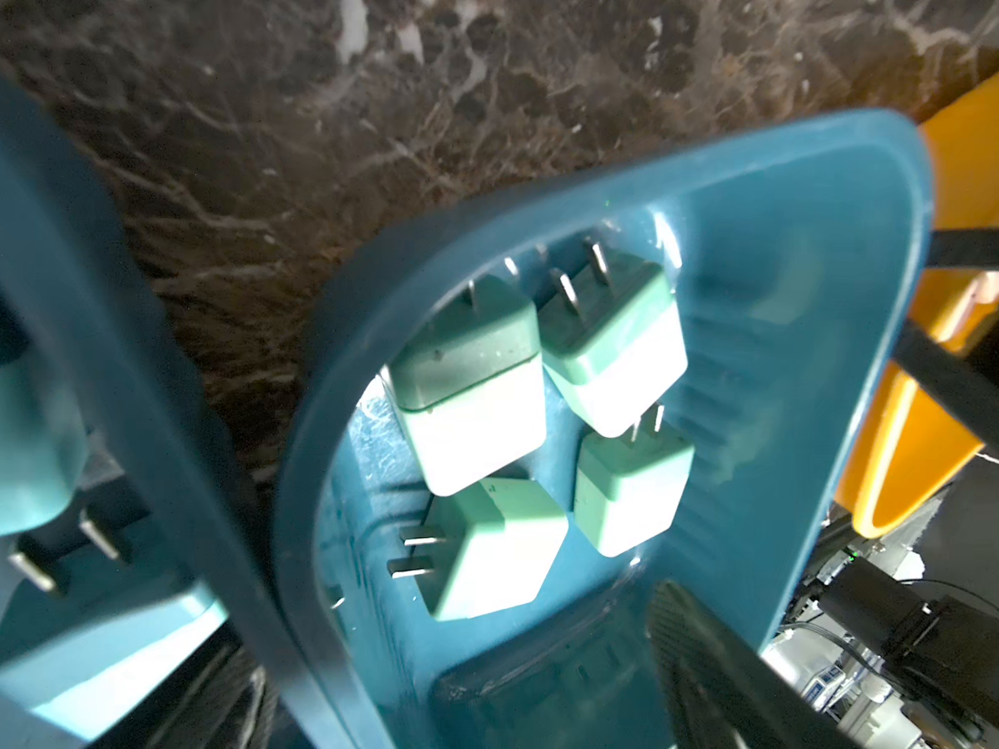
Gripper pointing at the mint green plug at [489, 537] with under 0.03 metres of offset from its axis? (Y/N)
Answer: Y
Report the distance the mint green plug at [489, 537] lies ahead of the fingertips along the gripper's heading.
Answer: 33 millimetres
